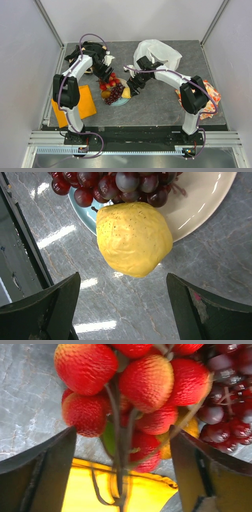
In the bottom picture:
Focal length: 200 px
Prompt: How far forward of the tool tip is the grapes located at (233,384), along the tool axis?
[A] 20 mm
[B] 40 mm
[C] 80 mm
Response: B

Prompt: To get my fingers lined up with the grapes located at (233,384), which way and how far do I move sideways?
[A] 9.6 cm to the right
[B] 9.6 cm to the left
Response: A

